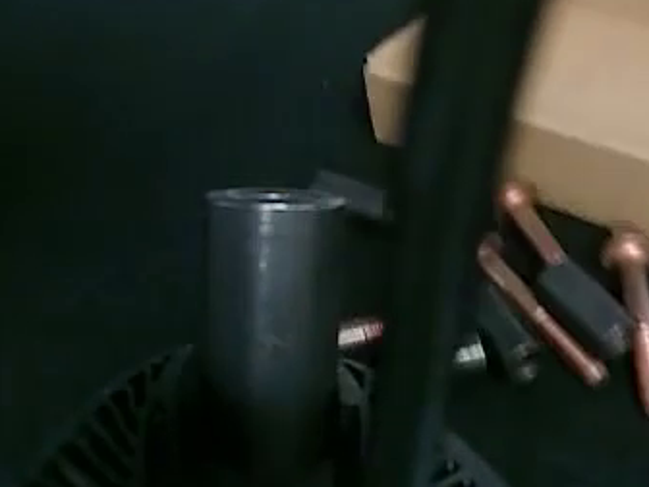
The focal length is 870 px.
the spot at pixel [103, 244] camera depth ... 34.5 cm
the spot at pixel [167, 439] distance from viewpoint ... 11.4 cm
range offset the box at [638, 99] behind the dark sleeve at [273, 290] ... 25.9 cm
depth to the spot at pixel [28, 234] ... 35.4 cm
the spot at pixel [588, 205] minus the spot at pixel [317, 337] depth ... 19.5 cm
